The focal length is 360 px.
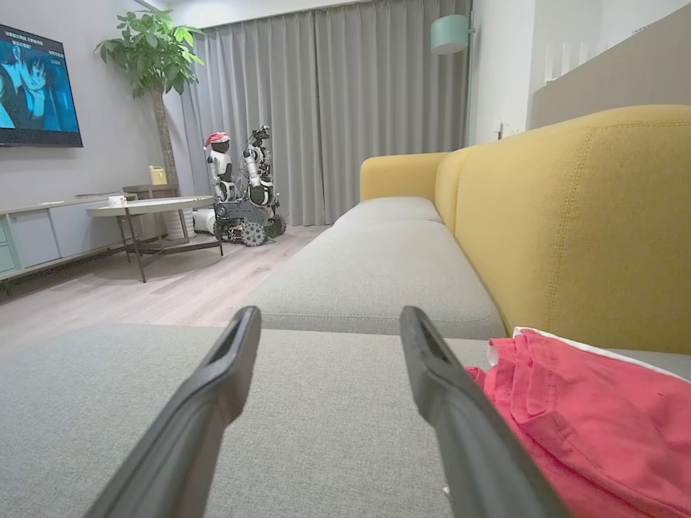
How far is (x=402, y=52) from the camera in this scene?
3.427 meters

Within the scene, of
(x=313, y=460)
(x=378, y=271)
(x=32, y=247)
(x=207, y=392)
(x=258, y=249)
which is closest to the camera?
(x=207, y=392)

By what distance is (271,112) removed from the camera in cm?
372.8

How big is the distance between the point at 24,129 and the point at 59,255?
842 mm

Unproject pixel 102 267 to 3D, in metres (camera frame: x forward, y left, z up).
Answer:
(2.491, 1.775, -0.058)

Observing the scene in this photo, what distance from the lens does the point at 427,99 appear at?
3487 millimetres

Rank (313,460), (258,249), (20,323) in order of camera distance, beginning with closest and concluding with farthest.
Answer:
(313,460), (20,323), (258,249)

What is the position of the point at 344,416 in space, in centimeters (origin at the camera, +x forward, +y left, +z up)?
(31.8, 0.1, -14.5)

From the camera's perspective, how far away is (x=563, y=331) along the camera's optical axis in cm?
56.9

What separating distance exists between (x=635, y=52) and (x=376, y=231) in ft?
2.742

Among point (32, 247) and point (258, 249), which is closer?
point (32, 247)

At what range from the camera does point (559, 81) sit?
4.463 feet

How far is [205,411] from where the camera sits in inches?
2.83

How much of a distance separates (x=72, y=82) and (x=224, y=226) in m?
1.487

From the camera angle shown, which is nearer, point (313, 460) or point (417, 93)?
point (313, 460)

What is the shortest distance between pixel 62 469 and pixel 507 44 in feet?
8.255

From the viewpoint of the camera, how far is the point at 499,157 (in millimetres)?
930

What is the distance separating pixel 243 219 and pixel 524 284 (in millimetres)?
2792

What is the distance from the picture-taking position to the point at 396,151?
143.03 inches

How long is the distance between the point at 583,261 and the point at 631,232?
0.225 feet

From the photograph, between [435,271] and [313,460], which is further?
[435,271]

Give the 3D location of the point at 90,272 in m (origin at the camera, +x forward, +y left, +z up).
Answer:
(2.341, 1.760, -0.089)

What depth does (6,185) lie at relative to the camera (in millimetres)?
2065
